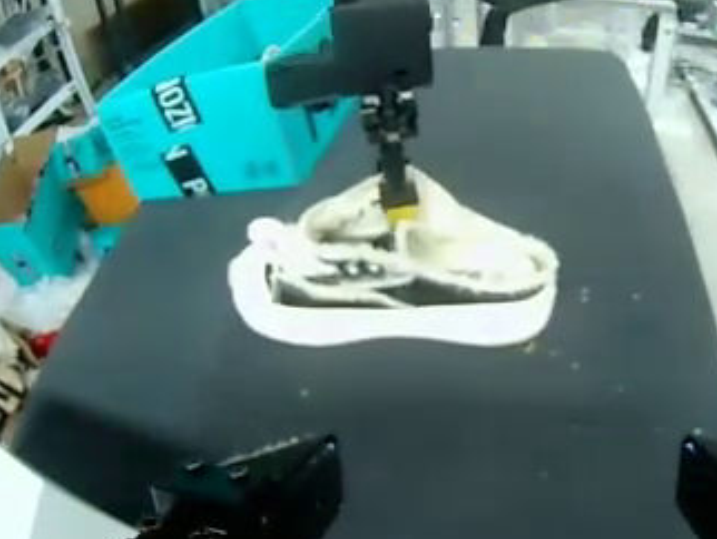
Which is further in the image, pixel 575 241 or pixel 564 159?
pixel 564 159

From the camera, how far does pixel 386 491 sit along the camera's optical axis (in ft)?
0.926

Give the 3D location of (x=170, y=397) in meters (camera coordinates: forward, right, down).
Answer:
(0.383, -0.172, 0.106)

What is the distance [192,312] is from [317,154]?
24.1 cm

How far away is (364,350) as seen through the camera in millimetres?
363

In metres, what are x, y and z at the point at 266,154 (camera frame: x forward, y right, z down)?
(0.514, -0.109, -0.125)

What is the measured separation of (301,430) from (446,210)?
0.631 ft

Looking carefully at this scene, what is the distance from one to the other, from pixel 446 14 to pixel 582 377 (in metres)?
1.314

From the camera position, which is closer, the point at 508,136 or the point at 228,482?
the point at 228,482

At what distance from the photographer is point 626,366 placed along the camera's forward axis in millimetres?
289

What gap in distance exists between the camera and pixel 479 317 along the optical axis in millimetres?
322

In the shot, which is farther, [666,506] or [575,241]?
[575,241]

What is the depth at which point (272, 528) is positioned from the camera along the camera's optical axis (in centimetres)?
7.7

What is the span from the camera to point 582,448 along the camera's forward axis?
261 mm

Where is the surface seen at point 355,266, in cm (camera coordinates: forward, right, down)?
(31.7, -0.2, -0.2)

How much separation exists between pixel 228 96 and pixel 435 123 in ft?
0.860

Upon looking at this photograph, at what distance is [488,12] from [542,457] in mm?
1327

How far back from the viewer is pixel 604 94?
55.9 cm

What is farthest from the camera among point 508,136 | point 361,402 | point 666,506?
point 508,136

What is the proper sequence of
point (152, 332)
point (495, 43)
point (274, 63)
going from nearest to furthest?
1. point (274, 63)
2. point (152, 332)
3. point (495, 43)

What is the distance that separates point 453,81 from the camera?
2.161 ft

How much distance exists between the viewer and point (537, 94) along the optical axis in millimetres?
583

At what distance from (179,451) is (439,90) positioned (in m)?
0.560
